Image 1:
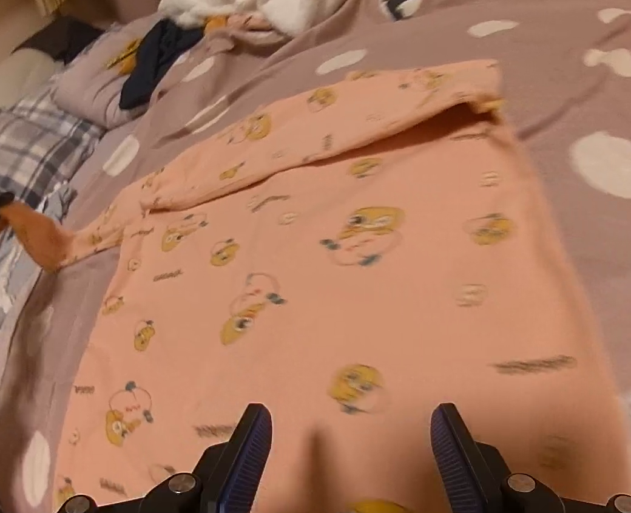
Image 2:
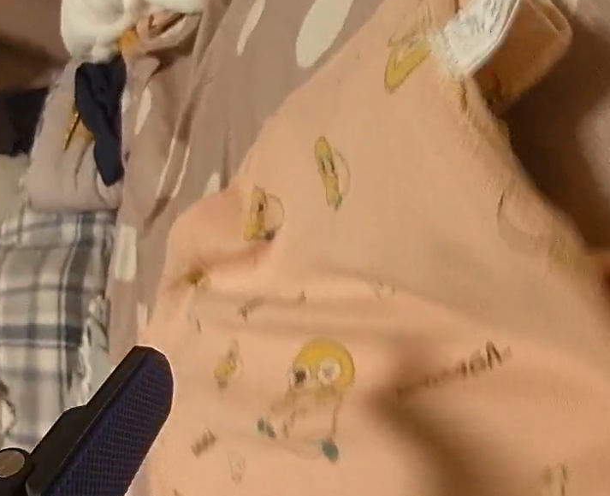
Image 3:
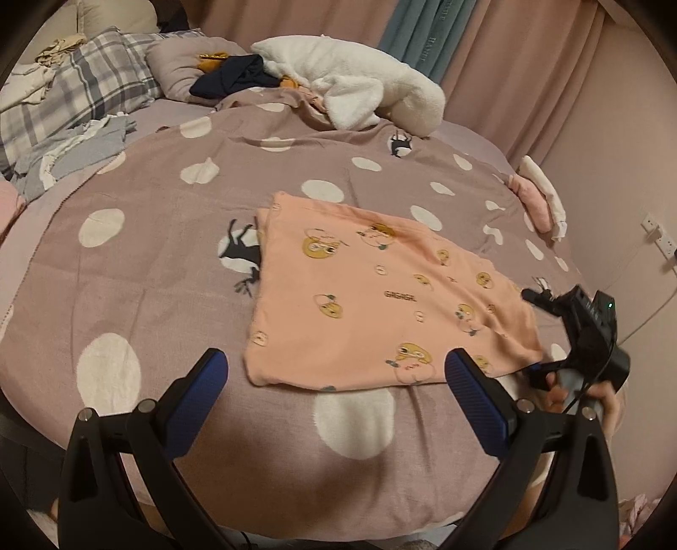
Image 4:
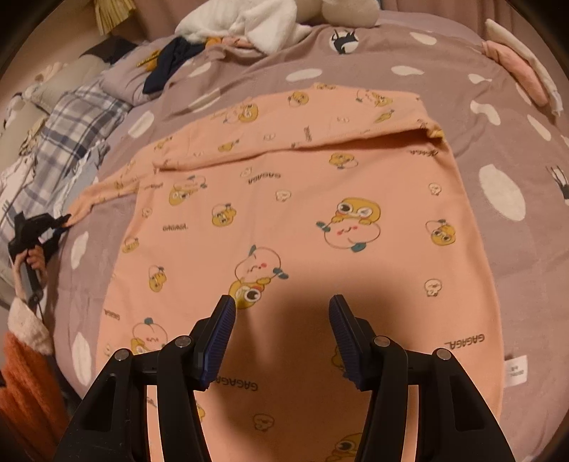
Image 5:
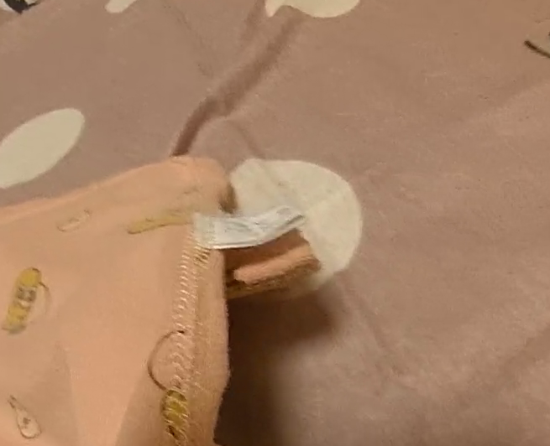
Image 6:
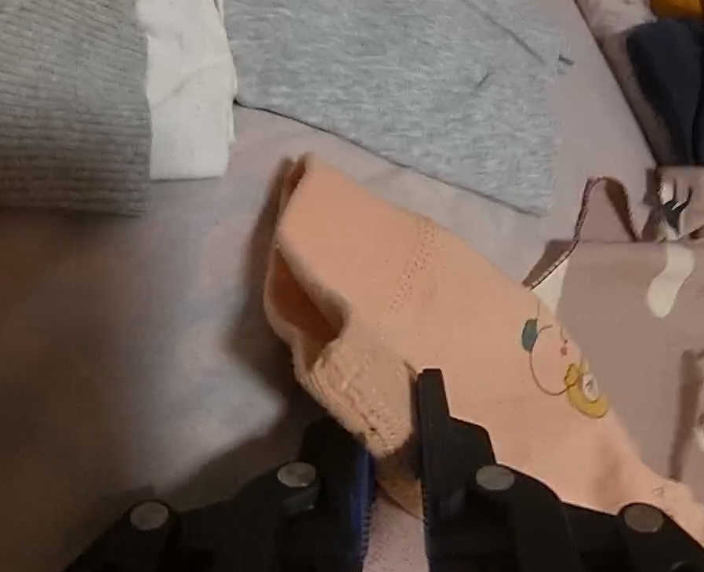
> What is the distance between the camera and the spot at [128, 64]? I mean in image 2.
I'd estimate 0.68 m.
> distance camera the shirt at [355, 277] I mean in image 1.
0.19 m.
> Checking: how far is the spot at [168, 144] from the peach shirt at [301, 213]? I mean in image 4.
Roughly 0.27 m in a straight line.
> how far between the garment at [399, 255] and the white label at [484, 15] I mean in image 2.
Roughly 0.07 m.
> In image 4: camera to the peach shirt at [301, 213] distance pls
Approximately 0.16 m.
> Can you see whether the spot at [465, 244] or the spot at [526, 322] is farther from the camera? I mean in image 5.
The spot at [465, 244] is further.
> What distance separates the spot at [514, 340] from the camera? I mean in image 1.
That's 0.14 m.
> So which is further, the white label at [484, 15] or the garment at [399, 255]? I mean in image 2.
The farther one is the garment.
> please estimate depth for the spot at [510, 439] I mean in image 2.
Estimated at 0.11 m.
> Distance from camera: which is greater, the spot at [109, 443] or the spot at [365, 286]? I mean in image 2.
It's the spot at [365, 286].
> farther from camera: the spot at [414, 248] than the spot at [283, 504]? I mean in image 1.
Yep
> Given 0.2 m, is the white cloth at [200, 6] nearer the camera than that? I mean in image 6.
Yep
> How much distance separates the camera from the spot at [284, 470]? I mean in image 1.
0.14 m.
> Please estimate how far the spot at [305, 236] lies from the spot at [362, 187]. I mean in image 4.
Approximately 0.06 m.
